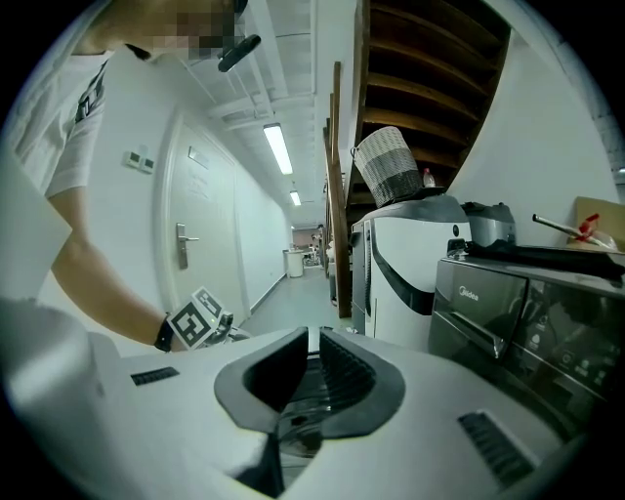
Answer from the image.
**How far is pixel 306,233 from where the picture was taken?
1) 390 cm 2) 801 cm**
1

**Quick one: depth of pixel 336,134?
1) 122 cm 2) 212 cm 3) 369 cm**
1

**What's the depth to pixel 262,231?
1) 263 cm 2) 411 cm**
1

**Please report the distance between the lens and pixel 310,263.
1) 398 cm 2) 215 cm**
1

